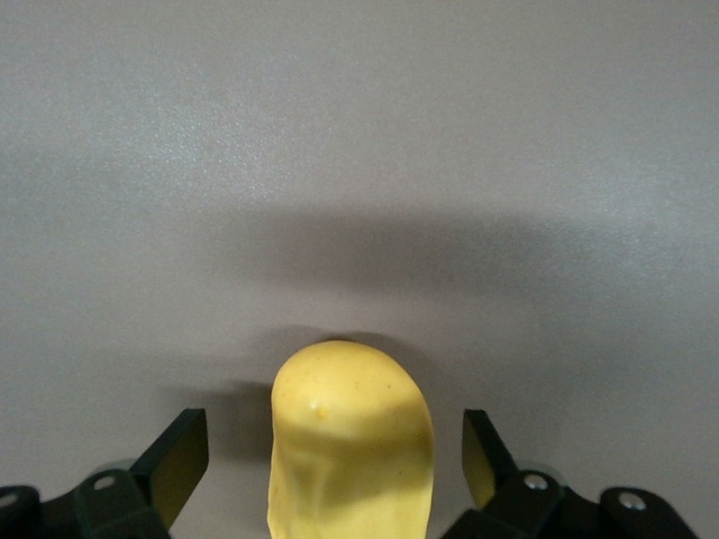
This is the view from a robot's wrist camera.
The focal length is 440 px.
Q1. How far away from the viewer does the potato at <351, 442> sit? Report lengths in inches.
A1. That's 5.0 in.

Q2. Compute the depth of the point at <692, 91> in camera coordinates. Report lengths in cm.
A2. Close to 15.2 cm.

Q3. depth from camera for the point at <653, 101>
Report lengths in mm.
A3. 152 mm from the camera.

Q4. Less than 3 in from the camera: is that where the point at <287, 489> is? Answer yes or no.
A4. no

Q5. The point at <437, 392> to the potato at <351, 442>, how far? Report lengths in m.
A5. It's about 0.048 m.

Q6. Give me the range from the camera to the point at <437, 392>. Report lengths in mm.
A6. Around 164 mm.

